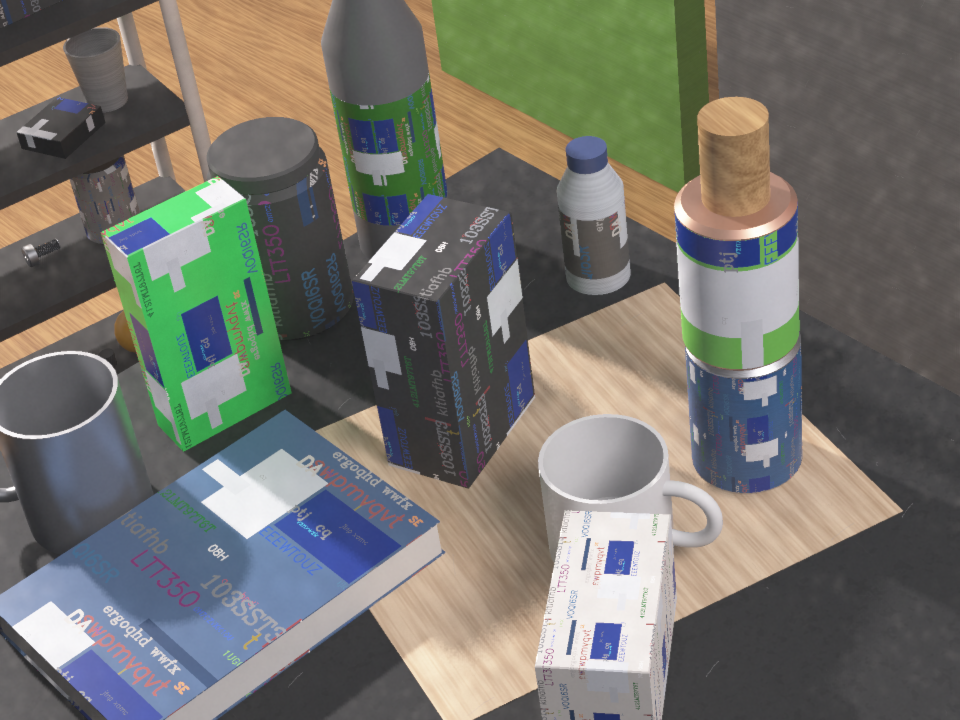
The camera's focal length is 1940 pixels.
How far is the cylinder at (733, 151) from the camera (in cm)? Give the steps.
Actual size ~ 7.0 cm
Edge pixels: (732, 97), (735, 216)
Size in the image = sqrt((735 - 732)**2 + (216 - 97)**2) = 119 px
Depth = focal length * actual size / size in the image = 1940 * 7.0 / 119 = 114.1 cm
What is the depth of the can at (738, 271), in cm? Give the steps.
Actual size ~ 7.3 cm
Edge pixels: (678, 274), (798, 269)
Size in the image = sqrt((798 - 678)**2 + (274 - 269)**2) = 120 px
Depth = focal length * actual size / size in the image = 1940 * 7.3 / 120 = 118.0 cm
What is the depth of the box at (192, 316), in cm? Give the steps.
Actual size ~ 9.8 cm
Edge pixels: (131, 334), (267, 294)
Size in the image = sqrt((267 - 131)**2 + (334 - 294)**2) = 142 px
Depth = focal length * actual size / size in the image = 1940 * 9.8 / 142 = 133.9 cm
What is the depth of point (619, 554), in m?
1.155
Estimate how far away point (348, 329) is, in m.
1.472
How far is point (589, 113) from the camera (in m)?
3.053
